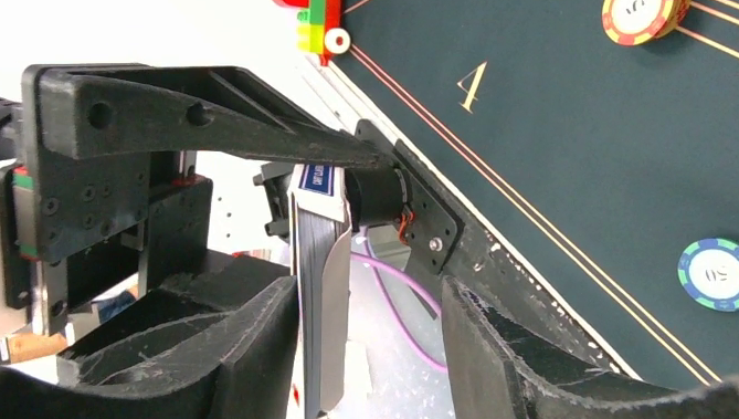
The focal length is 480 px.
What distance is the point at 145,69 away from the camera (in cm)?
16.2

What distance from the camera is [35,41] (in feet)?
1.733

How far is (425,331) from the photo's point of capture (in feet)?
1.681

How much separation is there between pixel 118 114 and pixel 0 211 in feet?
0.156

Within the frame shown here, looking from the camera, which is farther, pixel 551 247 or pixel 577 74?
pixel 551 247

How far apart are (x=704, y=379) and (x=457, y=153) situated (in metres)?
0.252

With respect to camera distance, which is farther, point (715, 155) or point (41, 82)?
point (715, 155)

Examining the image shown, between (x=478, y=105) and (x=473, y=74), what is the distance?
27 mm

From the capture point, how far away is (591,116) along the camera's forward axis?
0.320 metres

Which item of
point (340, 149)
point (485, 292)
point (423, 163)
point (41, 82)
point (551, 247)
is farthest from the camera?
point (423, 163)

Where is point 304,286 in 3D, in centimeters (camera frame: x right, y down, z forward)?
(-1.9, 2.2, 13.8)

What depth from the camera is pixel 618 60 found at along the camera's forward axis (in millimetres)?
300

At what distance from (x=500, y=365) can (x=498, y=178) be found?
13.19 inches

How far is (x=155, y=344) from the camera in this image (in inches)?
7.26

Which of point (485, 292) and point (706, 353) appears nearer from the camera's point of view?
point (706, 353)

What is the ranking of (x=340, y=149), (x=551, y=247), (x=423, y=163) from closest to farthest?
(x=340, y=149) → (x=551, y=247) → (x=423, y=163)

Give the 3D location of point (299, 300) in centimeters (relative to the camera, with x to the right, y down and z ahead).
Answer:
(-2.0, 2.6, 13.7)

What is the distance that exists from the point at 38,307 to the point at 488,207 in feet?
1.102

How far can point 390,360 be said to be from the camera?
58.7cm

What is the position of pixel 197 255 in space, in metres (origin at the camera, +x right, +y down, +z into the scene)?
(-0.084, 0.023, 0.233)

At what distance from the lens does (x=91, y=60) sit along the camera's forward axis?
22.26 inches

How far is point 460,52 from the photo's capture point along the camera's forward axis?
0.419m

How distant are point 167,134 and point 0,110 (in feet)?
0.267
